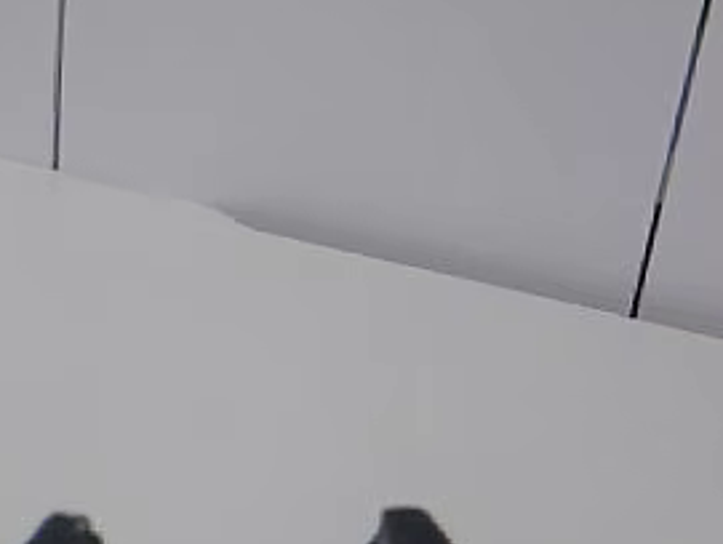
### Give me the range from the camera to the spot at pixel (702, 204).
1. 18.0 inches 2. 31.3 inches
2. 31.3 inches

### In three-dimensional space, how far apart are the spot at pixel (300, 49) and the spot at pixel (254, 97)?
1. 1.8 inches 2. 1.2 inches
1. 1.8 inches

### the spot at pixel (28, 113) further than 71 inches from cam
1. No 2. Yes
1. No

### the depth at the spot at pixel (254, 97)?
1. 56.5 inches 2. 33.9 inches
2. 33.9 inches

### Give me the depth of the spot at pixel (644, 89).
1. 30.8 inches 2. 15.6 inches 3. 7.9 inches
1. 30.8 inches

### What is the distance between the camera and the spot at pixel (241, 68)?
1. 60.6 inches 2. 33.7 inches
2. 33.7 inches

